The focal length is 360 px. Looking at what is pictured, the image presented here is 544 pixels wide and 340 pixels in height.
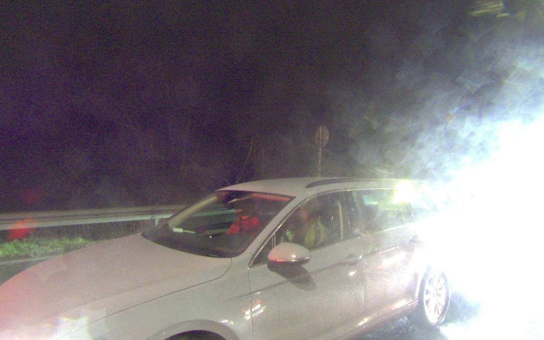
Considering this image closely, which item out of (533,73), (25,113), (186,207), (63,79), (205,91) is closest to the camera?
(186,207)

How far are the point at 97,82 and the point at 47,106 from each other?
2884 millimetres

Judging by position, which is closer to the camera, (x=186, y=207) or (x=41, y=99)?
(x=186, y=207)

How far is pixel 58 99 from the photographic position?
16748 mm

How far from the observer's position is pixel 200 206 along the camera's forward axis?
3555 mm

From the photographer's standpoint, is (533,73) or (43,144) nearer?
(43,144)

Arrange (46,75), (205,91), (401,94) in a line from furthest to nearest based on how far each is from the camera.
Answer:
(401,94) > (205,91) > (46,75)

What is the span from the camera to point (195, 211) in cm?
354

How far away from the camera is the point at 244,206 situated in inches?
129

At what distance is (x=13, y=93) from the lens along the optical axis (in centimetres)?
1275

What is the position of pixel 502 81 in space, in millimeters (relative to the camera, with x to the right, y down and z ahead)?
(34968, -12869, 55232)

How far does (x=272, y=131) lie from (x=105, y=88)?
7.91 meters

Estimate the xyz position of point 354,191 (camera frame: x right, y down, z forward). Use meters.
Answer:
(0.73, 0.19, 3.22)

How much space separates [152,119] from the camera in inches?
702

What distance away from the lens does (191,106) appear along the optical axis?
1689cm

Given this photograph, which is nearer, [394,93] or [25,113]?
[25,113]

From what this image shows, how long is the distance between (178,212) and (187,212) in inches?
3.4

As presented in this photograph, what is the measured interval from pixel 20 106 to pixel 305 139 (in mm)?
15536

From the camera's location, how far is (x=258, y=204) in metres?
3.55

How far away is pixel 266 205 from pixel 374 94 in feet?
87.6

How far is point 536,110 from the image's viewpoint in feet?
117

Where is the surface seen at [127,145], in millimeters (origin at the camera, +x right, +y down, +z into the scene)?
(-6887, -1110, 17121)

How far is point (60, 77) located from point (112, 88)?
2.03m
